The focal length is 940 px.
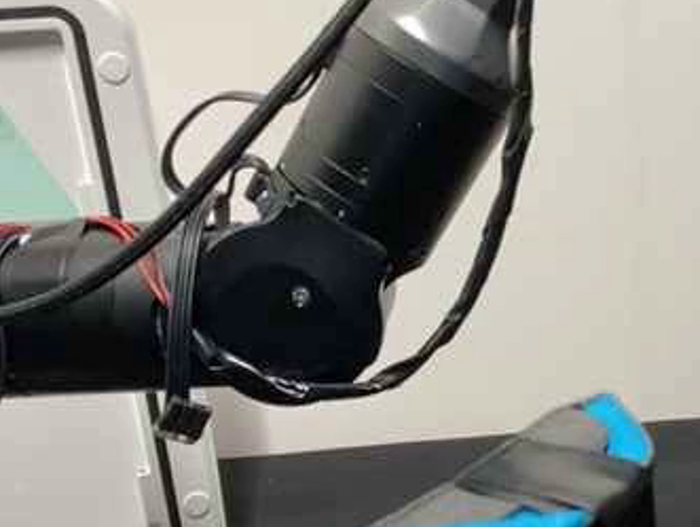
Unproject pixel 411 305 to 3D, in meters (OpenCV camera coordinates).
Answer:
(0.046, 0.032, 0.714)

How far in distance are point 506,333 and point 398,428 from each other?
0.114 meters

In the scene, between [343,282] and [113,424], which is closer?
[343,282]

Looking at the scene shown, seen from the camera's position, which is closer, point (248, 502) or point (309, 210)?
point (309, 210)

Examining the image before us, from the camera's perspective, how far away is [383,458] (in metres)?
0.724

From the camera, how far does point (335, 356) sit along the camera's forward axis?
278 millimetres

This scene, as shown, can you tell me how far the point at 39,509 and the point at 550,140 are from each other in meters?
0.413

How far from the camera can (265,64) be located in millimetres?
688

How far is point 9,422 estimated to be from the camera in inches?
21.60

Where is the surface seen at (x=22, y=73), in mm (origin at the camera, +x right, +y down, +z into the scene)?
(-167, -97, 527)

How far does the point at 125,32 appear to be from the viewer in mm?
534

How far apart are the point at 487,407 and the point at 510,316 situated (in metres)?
0.076

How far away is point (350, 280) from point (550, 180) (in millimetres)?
444

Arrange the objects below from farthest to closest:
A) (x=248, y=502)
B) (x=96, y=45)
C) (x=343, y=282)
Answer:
(x=248, y=502) → (x=96, y=45) → (x=343, y=282)

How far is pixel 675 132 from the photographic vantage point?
673 mm

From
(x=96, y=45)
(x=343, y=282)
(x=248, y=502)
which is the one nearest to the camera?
(x=343, y=282)

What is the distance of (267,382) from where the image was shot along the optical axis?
278 mm

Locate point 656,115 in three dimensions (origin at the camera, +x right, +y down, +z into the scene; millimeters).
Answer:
(221, -107, 672)

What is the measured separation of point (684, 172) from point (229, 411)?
391 mm

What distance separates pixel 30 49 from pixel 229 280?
30.1 centimetres

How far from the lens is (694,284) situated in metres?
0.694

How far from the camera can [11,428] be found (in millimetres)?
550
